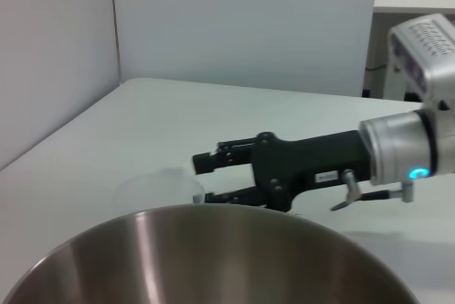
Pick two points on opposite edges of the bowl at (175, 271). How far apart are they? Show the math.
Real span: about 21.4 cm
Opposite edges: (6, 298), (414, 298)
Span in the image = 414 - 6 = 408 px
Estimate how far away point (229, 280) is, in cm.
39.1
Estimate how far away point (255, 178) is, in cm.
46.0
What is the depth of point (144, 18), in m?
0.855
